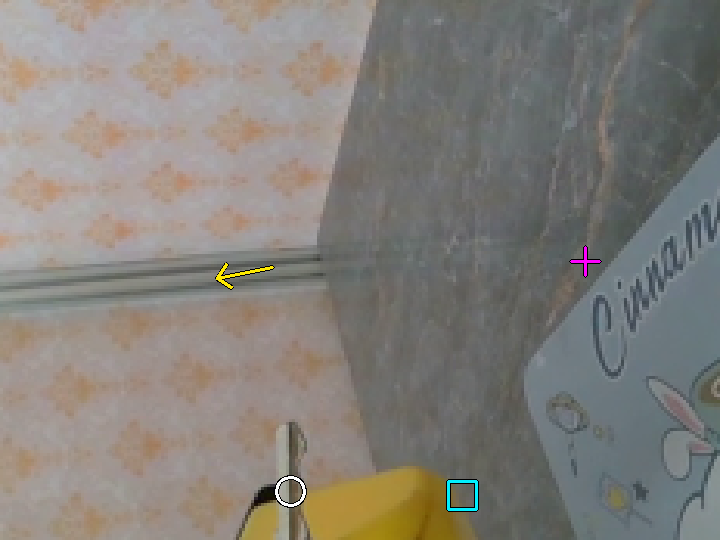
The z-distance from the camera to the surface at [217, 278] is 84 centimetres.
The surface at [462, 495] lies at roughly 51 centimetres from the camera.
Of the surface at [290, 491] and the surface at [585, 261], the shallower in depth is the surface at [290, 491].
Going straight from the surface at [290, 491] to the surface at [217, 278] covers 75 centimetres.
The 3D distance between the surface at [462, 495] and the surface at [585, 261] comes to 23 centimetres.
